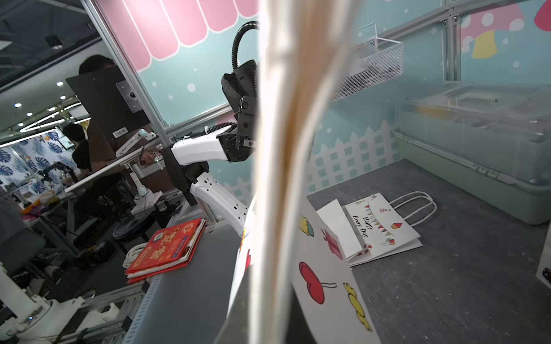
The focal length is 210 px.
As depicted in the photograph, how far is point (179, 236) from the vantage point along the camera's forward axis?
0.859 meters

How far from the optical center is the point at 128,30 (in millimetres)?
615

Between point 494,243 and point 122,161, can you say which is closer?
point 494,243

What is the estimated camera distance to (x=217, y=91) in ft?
2.332

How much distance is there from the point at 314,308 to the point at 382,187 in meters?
0.693

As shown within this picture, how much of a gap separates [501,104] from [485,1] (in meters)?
0.291

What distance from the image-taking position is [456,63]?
716mm

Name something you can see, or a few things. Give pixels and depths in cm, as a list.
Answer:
- folded bag (380,227): 59.4 cm

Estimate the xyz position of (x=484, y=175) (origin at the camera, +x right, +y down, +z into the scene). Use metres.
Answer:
(0.489, 0.008, 0.512)

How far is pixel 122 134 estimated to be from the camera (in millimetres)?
778

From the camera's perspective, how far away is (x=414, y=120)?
68.1 cm

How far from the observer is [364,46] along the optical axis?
667 millimetres

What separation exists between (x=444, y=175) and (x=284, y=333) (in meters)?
0.765

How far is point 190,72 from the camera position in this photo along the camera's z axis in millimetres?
681

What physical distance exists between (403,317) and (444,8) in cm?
81.7

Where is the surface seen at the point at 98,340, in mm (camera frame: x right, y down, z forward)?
(-542, 478, 626)

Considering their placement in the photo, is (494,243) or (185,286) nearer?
(494,243)

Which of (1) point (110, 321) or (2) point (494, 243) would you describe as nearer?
(2) point (494, 243)
